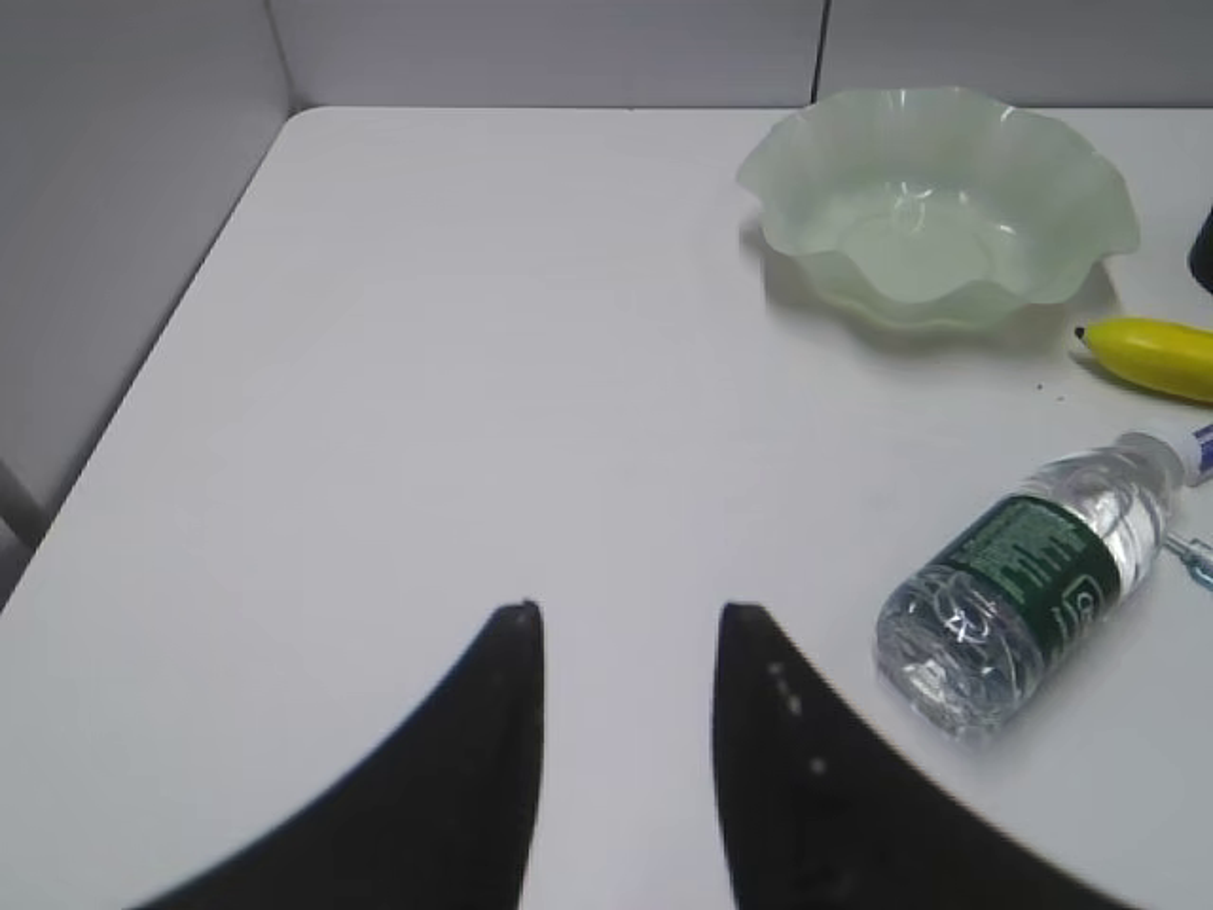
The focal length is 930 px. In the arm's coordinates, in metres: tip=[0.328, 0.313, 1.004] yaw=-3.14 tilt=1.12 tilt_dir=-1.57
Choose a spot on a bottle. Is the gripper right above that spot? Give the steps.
Bottle: at (1024, 594)
Going straight down, the gripper lands: below the image
Offset right in the image ~ 0.150 m
Offset up in the image ~ 0.132 m
Image right, in the arm's axes = (cos(yaw), sin(yaw)) = (cos(-3.14), sin(-3.14)) = (-1.000, -0.002)
Image up, in the arm's axes = (-sin(yaw), cos(yaw)) = (0.002, -1.000)
Move = offset right * image right + offset up * image up = 0.150 * (-1.000, -0.002) + 0.132 * (0.002, -1.000) = (-0.150, -0.132) m
Target = tip + move = (0.328, 0.313) + (-0.150, -0.132) = (0.178, 0.181) m
Length of the move = sqrt((-0.150)**2 + (-0.132)**2) = 0.200 m
Lined up (within 0.02 m)? 0.200 >= 0.02, so no
